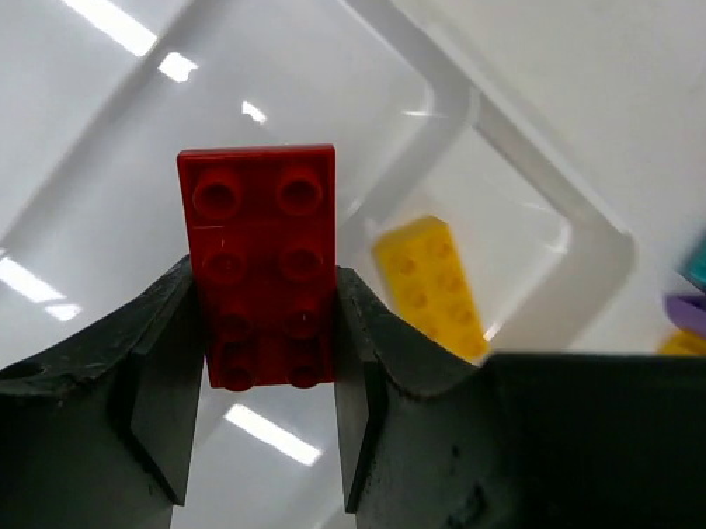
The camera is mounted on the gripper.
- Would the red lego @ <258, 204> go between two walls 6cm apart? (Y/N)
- Y
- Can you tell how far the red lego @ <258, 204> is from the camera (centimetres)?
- 12.5cm or so.
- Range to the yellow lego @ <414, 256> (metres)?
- About 0.225m.
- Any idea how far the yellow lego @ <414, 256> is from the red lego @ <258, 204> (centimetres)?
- ~11.6cm
